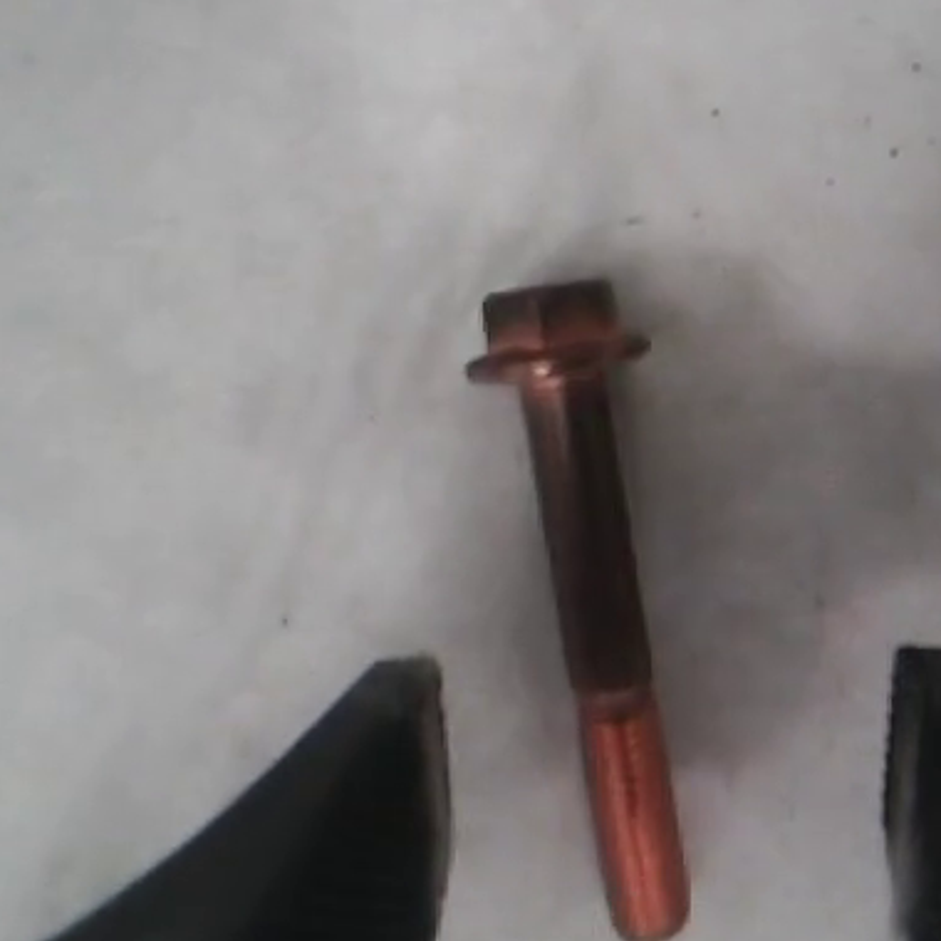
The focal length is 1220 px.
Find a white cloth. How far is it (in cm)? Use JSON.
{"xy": [159, 154], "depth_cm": 13.2}
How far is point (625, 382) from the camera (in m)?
0.140
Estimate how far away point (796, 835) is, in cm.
14.4
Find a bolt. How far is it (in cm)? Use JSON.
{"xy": [595, 602], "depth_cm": 13.1}
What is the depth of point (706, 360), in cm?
14.1
